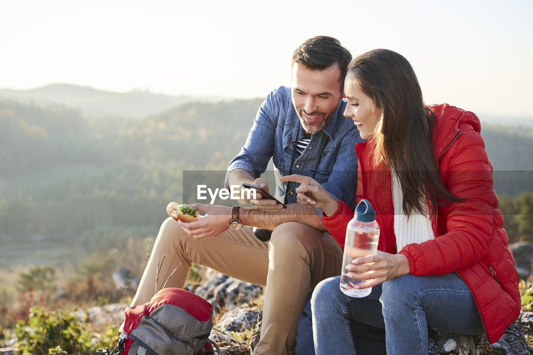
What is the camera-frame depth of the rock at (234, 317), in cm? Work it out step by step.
Edges: (219, 320), (256, 321)
Real size across the view ≈ 31.3 cm
Size in pixels = √((256 - 219)² + (321 - 320)²) = 37 px
Focal length ≈ 450 px
Depth = focal length · real size / size in pixels = 450 · 31.3 / 37 = 380.7 cm
